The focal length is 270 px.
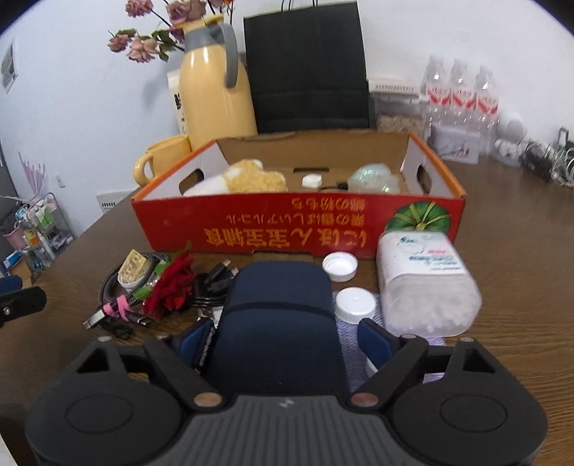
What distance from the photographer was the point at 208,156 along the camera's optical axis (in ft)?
1.295

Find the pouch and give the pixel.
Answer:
[276,315]

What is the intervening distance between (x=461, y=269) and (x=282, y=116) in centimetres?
50.8

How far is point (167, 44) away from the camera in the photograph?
419mm

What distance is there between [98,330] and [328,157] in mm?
395

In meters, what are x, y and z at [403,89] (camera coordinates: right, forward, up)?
(0.210, 0.378, 0.306)

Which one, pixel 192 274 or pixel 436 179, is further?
pixel 436 179

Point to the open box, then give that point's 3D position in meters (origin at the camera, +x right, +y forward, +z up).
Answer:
(298, 229), at (0.009, 0.232, 0.025)

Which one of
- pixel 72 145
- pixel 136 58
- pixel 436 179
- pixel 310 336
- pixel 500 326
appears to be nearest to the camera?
pixel 310 336

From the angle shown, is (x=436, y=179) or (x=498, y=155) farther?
(x=498, y=155)

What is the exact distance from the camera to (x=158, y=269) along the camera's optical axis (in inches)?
7.91

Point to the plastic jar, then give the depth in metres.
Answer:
(423, 280), 0.150 metres

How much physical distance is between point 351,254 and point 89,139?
123.1 cm

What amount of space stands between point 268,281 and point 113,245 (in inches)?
11.32

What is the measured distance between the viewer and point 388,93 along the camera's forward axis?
39.7 cm

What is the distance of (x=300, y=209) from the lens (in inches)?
8.55

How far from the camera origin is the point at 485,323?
0.166 meters

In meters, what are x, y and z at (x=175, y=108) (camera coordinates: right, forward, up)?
(-0.258, 0.502, 0.345)

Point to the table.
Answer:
(520, 215)

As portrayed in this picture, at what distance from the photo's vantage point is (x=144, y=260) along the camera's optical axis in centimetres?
24.4

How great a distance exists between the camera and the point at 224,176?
30.9 cm
